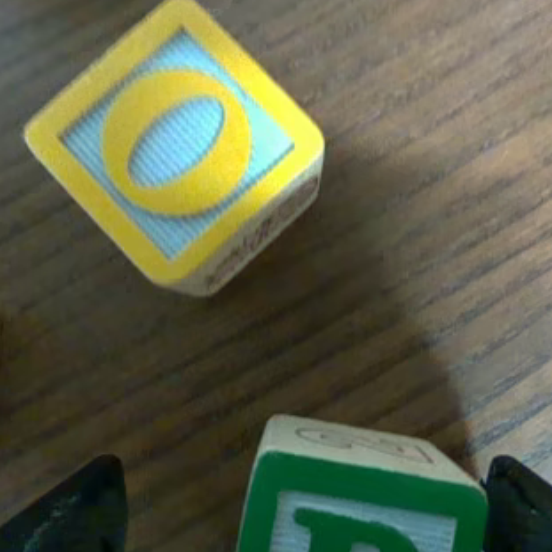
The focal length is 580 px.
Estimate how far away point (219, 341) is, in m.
0.105
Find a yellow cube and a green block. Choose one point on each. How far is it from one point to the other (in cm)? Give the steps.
Yellow cube: at (174, 141), depth ≈ 7.6 cm
Green block: at (368, 508), depth ≈ 7.2 cm
Offset in the image plane ≈ 5.3 cm
Depth offset = 7.6 - 7.2 = 0.4 cm
Distance = √(offset in the image plane² + depth offset²) = √(5.3² + 0.4²) = 5.3 cm
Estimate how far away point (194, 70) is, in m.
0.077
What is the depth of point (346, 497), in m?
0.072
